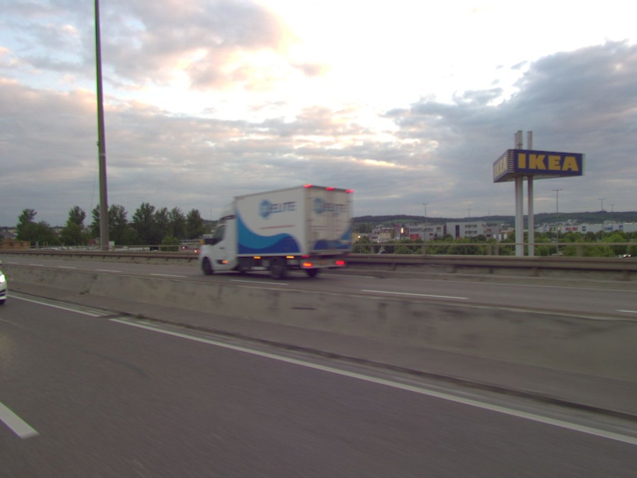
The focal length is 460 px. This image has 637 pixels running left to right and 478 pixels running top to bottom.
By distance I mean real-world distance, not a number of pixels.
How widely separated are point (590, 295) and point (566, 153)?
6139 cm

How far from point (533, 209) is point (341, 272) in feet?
184

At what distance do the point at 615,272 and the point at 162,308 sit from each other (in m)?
11.7

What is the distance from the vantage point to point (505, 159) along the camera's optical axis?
6219 centimetres

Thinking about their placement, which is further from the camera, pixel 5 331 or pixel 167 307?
pixel 167 307

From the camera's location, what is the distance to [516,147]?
64945mm

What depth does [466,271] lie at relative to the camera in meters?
15.3

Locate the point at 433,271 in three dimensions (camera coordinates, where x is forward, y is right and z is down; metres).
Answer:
(16.21, 4.08, 1.12)

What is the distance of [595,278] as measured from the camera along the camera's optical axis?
12553mm

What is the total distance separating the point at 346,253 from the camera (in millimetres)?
14049

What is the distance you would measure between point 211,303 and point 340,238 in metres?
5.57

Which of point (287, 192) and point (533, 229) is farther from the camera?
point (533, 229)

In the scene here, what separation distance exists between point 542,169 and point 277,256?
187 feet

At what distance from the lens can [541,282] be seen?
13.1 metres

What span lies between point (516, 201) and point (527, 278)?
56.7 metres

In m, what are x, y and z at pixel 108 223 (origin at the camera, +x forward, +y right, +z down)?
(50.00, -22.30, -1.56)

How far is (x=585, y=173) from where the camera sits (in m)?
64.2

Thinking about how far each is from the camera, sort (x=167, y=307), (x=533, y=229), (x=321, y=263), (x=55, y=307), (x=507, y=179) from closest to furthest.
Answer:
(x=167, y=307) → (x=55, y=307) → (x=321, y=263) → (x=533, y=229) → (x=507, y=179)

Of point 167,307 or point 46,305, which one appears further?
point 46,305

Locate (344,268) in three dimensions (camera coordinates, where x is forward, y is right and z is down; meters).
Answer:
(14.40, 0.84, 0.90)

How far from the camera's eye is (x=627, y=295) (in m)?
10.1

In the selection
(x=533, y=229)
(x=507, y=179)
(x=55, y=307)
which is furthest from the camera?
(x=507, y=179)

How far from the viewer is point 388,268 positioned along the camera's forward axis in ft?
57.6
